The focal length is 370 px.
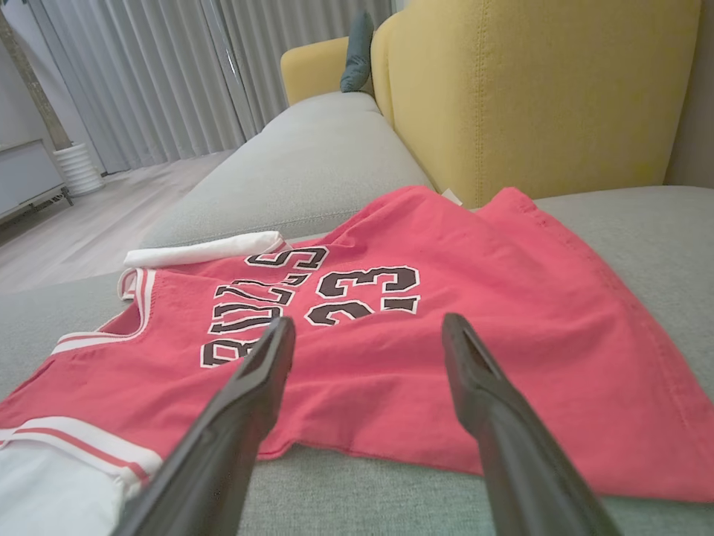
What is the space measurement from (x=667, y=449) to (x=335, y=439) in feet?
0.47

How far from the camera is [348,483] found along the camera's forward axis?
15.8cm

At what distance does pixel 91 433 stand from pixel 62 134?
3.72 metres

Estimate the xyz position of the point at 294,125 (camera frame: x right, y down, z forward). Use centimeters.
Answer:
(-22.7, -51.3, 137.3)

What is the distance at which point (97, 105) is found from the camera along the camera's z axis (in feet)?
11.38

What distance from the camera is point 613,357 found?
17.9 cm

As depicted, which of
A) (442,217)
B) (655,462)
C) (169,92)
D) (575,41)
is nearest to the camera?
(655,462)

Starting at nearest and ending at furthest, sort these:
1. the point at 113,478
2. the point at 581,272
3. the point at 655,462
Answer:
the point at 655,462 → the point at 113,478 → the point at 581,272

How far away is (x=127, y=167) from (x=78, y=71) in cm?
86.7

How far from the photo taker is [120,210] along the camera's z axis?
2.33 m

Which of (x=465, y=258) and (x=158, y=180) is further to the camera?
(x=158, y=180)

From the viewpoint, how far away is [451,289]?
258 millimetres

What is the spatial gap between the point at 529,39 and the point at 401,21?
0.73 m

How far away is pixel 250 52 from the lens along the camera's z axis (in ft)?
10.92

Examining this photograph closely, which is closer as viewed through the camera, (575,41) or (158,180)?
(575,41)

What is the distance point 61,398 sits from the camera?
0.23 meters

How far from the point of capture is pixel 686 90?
48.3cm

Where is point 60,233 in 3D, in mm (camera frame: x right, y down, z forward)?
(-1729, -202, 2149)

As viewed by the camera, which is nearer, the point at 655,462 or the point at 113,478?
the point at 655,462

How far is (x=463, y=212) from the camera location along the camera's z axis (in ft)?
1.00

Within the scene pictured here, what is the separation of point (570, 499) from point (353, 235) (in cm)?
29.2

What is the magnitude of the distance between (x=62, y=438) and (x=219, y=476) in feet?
0.66

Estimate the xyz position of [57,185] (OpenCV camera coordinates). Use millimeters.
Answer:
(-2165, -595, 2684)
